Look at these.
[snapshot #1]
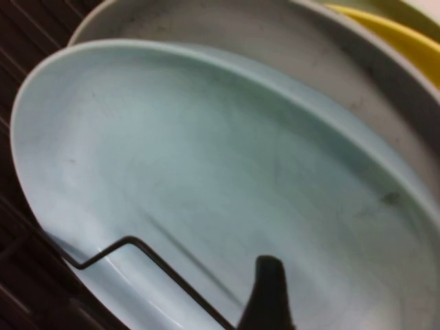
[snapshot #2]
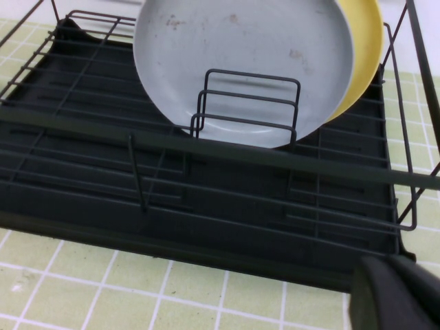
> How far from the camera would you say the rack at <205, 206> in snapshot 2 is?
370 mm.
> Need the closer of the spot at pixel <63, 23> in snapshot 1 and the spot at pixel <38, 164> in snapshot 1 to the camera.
The spot at pixel <38, 164> in snapshot 1.
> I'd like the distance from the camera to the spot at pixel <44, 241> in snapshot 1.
209 mm.
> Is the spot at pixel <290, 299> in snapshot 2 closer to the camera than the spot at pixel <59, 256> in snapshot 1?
Nope.
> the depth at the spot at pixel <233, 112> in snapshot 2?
396 mm.
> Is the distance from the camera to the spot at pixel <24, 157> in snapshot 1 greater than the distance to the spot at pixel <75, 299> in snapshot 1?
Nope.
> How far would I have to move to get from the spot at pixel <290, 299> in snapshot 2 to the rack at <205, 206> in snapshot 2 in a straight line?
106 mm.
